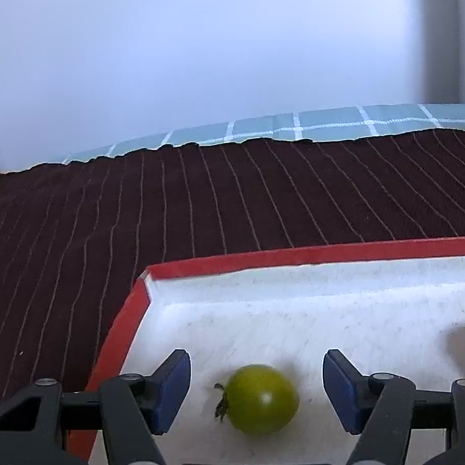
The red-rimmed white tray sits 0.217 metres from the camera.
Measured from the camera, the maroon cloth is 0.342 metres away.
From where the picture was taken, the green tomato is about 0.161 metres away.
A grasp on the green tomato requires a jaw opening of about 0.034 metres.
